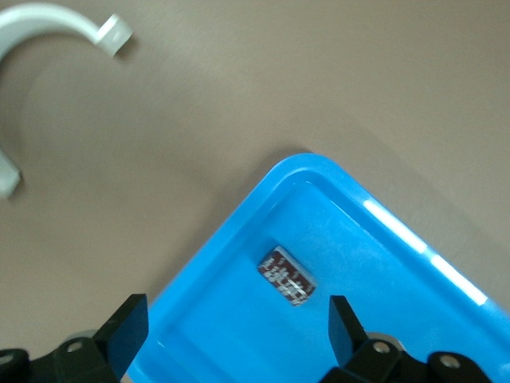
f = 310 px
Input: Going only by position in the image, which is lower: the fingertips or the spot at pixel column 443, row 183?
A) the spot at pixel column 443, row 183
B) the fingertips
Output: B)
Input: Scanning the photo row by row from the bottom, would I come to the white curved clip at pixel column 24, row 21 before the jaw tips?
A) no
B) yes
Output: A)
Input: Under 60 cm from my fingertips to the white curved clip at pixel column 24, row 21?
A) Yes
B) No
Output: A)
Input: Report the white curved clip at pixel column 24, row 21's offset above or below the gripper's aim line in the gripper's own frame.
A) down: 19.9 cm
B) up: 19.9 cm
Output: B)
